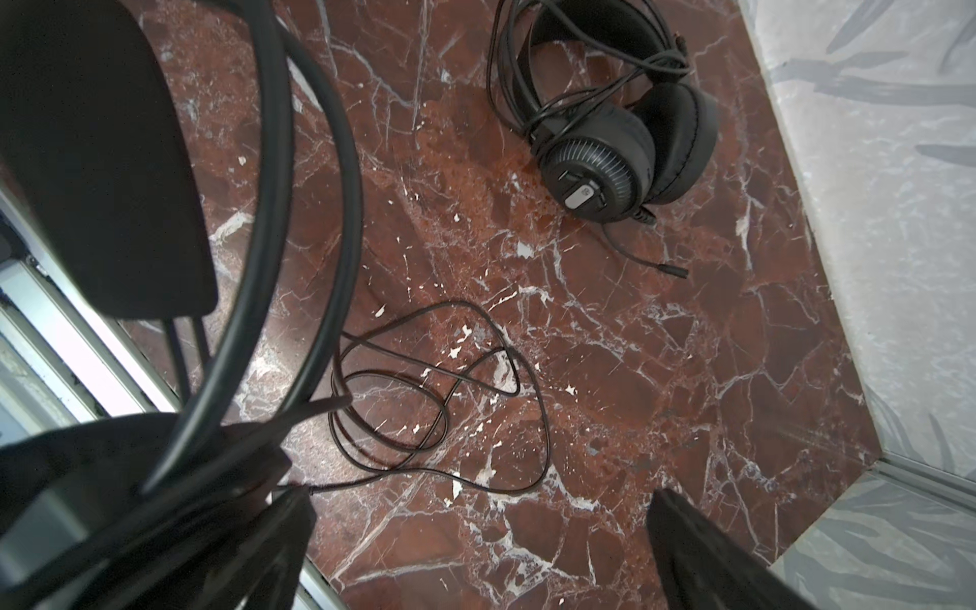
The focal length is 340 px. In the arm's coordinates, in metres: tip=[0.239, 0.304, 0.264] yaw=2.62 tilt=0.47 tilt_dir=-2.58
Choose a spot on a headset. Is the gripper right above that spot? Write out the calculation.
Headset: pixel (618, 159)
Where the gripper would land: (412, 345)
Offset right in the image ≈ 0.158 m
Offset up in the image ≈ 0.150 m
Image right, in the arm's axes = (cos(yaw), sin(yaw)) = (cos(2.62), sin(2.62)) = (-0.867, 0.498)
Image up, in the arm's axes = (-sin(yaw), cos(yaw)) = (-0.498, -0.867)
Move = offset right × image right + offset up × image up = 0.158 × (-0.867, 0.498) + 0.150 × (-0.498, -0.867) = (-0.212, -0.051) m
Goal = tip + move = (0.239, 0.304) + (-0.212, -0.051) = (0.027, 0.253) m
Length of the move = √((-0.212)² + (-0.051)²) = 0.218 m
Lined up (within 0.02 m)? 0.218 ≥ 0.02, so no
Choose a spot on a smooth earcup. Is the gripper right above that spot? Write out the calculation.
Smooth earcup: pixel (676, 111)
Where the gripper would land: (412, 345)
Offset right in the image ≈ 0.219 m
Offset up in the image ≈ 0.194 m
Image right, in the arm's axes = (cos(yaw), sin(yaw)) = (cos(2.62), sin(2.62)) = (-0.867, 0.498)
Image up, in the arm's axes = (-sin(yaw), cos(yaw)) = (-0.498, -0.867)
Move = offset right × image right + offset up × image up = 0.219 × (-0.867, 0.498) + 0.194 × (-0.498, -0.867) = (-0.286, -0.059) m
Goal = tip + move = (0.239, 0.304) + (-0.286, -0.059) = (-0.047, 0.245) m
Length of the move = √((-0.286)² + (-0.059)²) = 0.292 m
Lined up (within 0.02 m)? 0.292 ≥ 0.02, so no
